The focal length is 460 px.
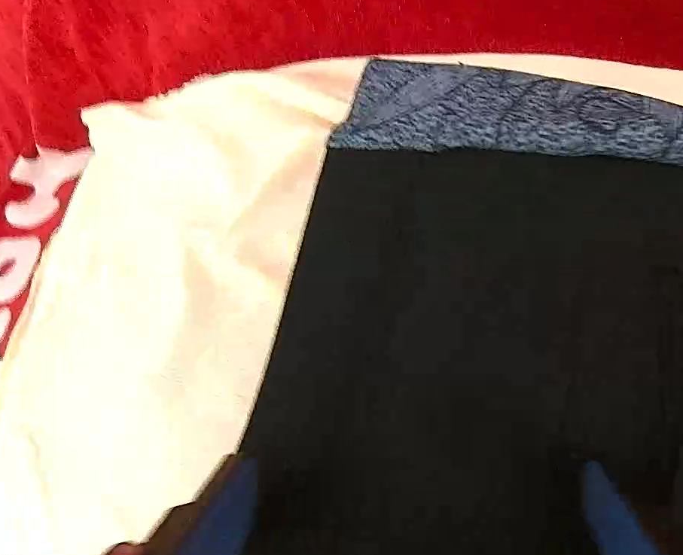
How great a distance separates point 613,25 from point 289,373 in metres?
0.163

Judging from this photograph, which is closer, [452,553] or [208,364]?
[452,553]

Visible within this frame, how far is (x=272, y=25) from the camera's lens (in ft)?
0.608

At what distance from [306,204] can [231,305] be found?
4.2cm

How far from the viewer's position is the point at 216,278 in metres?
0.161

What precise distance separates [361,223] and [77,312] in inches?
5.62

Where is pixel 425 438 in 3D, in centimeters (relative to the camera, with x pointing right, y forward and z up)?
(1.9, 10.4, -3.8)

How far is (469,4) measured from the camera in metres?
0.150

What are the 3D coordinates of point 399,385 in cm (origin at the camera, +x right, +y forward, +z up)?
(1.4, 11.3, -2.7)

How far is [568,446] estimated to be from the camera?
0.091m

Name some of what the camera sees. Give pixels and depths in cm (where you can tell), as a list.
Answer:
- blue-grey waistband [639,129]
- dark pants [566,362]: 9.9 cm
- pale table [150,286]: 17.5 cm

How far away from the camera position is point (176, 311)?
0.534 feet

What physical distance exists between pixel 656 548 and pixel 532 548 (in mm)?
32

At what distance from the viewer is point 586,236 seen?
11.2 cm

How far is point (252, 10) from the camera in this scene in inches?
7.13

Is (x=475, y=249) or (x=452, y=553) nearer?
(x=452, y=553)

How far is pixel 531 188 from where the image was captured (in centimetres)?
12.7

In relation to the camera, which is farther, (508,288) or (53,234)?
(53,234)
